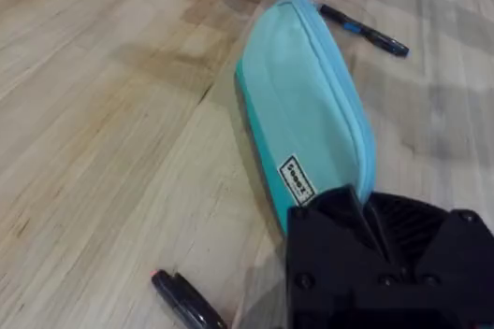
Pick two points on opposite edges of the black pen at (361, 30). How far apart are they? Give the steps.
Physical size ≈ 13.0 cm
Edges: (319, 9), (407, 54)
Size in the image = sqrt((407 - 319)^2 + (54 - 9)^2) = 99 px
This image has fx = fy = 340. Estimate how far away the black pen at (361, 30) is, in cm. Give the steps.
Depth = focal length * physical size / size in the image = 340 * 13.0 / 99 = 44.6 cm
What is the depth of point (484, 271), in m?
0.106
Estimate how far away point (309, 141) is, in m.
0.226
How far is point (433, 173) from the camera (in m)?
0.329
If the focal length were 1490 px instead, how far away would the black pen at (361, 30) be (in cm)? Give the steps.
Depth = focal length * physical size / size in the image = 1490 * 13.0 / 99 = 195.7 cm
